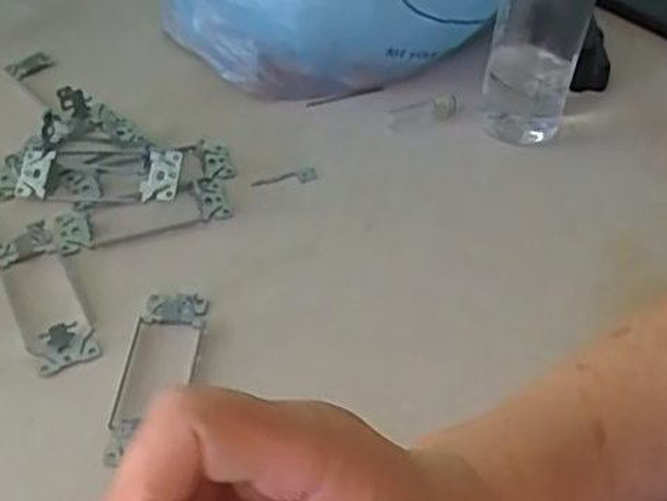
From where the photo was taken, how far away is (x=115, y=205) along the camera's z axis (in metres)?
0.486

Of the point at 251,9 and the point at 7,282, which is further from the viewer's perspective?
the point at 251,9

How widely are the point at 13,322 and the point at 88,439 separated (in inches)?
3.45

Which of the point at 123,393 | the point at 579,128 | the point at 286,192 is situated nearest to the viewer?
the point at 123,393

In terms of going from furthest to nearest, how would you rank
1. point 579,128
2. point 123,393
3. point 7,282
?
point 579,128 → point 7,282 → point 123,393

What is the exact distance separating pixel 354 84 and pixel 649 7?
0.293 m

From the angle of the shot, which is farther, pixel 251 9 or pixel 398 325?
pixel 251 9

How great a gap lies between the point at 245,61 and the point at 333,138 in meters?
0.090

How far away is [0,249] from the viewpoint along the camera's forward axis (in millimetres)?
466

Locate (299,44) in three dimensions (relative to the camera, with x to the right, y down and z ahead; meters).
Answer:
(-0.024, -0.144, 0.560)

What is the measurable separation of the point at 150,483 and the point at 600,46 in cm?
52.0

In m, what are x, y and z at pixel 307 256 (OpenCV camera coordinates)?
(-0.016, 0.004, 0.486)

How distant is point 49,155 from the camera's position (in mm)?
501

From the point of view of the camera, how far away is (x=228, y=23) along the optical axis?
56.0 cm

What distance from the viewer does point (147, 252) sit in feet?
1.548

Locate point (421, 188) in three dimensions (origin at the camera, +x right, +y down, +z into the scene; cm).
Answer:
(5.8, -4.1, 52.7)

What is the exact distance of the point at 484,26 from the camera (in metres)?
0.561

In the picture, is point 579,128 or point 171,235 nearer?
point 171,235

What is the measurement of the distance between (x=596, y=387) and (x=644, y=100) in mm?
347

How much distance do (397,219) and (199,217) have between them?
4.91 inches

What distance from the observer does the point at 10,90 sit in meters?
0.575

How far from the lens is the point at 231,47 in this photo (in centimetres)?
57.0

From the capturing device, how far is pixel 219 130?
1.779 feet
